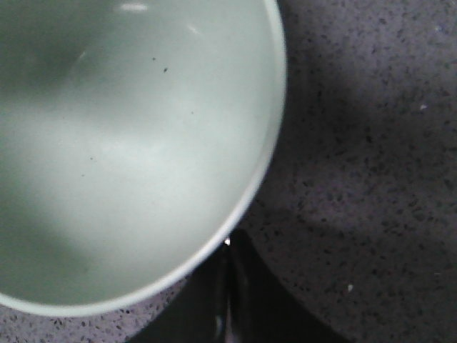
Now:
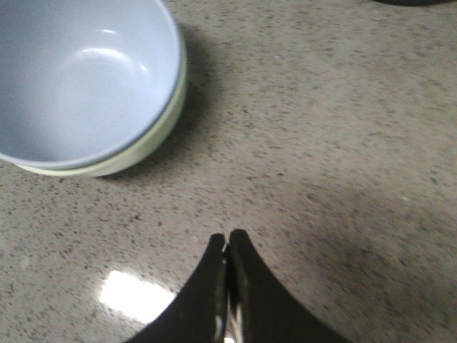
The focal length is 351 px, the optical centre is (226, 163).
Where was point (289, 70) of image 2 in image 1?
out of view
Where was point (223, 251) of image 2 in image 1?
on the gripper
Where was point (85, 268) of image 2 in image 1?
out of view
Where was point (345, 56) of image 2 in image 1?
out of view
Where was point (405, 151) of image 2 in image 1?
out of view
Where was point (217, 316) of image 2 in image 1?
on the gripper
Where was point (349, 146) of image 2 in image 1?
out of view
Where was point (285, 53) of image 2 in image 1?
out of view
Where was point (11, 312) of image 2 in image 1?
out of view
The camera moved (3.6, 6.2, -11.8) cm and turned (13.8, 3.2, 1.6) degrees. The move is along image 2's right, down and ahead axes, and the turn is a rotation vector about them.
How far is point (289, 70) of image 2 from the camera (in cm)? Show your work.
Same point in image 1: out of view, so can't triangulate
Estimated depth ~ 26.3 cm
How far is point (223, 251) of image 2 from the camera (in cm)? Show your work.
Same point in image 1: it moves with the camera, so can't triangulate
Estimated depth ~ 9.8 cm
